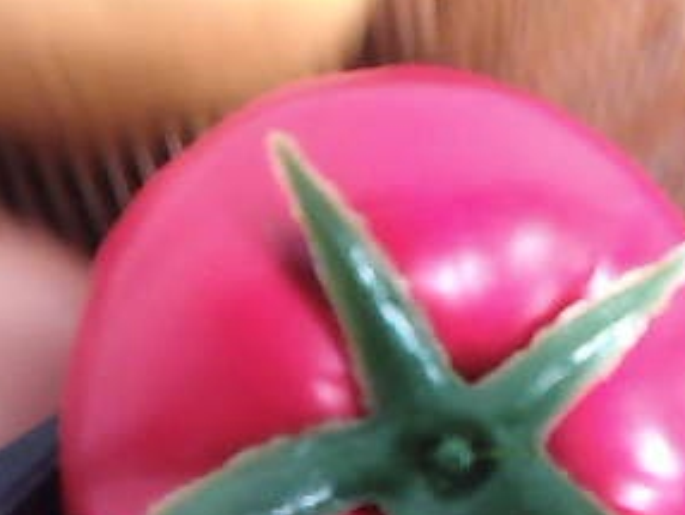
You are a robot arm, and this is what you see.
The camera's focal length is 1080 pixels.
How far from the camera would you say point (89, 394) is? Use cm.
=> 10.6
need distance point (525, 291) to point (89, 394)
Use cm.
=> 4.2
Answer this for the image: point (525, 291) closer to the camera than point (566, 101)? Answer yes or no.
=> Yes
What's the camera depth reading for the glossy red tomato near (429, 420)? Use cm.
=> 9.5
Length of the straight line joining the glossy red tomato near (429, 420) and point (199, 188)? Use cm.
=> 3.3
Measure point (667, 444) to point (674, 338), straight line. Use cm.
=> 1.0
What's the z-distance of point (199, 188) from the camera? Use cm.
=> 10.9
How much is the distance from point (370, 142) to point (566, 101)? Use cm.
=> 9.8
